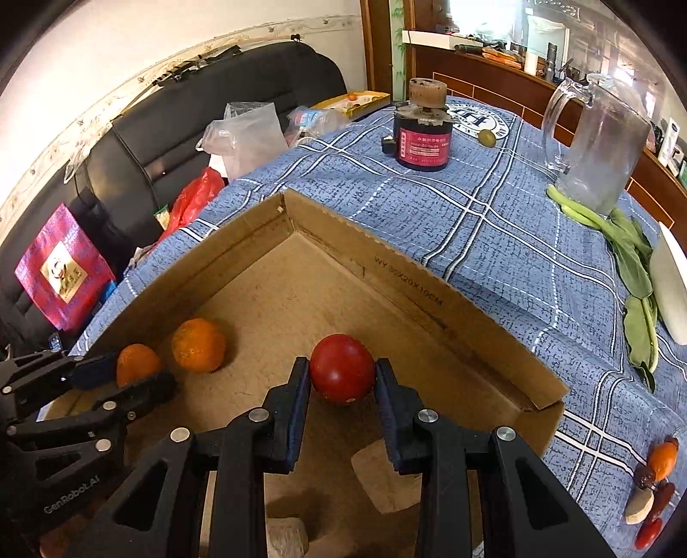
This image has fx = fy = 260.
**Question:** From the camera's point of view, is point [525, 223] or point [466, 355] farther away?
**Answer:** point [525, 223]

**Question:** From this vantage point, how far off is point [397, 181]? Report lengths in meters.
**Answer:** 0.206

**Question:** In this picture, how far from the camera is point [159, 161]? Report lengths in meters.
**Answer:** 0.636

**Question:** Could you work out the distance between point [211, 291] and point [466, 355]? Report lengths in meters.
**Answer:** 0.164

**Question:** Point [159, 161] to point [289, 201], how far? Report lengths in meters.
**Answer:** 0.828

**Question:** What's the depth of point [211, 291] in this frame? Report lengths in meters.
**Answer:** 0.166

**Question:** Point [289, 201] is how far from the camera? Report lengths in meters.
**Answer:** 0.165

